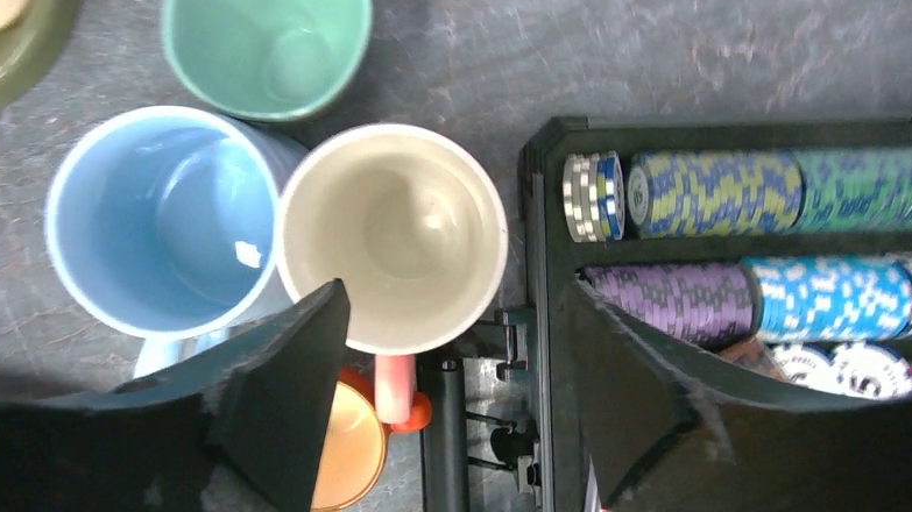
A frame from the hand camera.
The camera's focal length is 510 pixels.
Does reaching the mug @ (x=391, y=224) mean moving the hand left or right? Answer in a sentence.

Compared with the jaws, the mug @ (x=391, y=224) is off to the left.

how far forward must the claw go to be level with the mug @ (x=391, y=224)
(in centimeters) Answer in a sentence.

In the pointing direction, the distance still to close between the jaws and the mug @ (x=391, y=224) is 5.5 centimeters.

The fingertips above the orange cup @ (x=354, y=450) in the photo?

Yes.

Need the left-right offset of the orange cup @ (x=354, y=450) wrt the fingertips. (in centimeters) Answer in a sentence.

The left/right gap between the gripper fingers and the orange cup @ (x=354, y=450) measures 4.6 centimeters left.

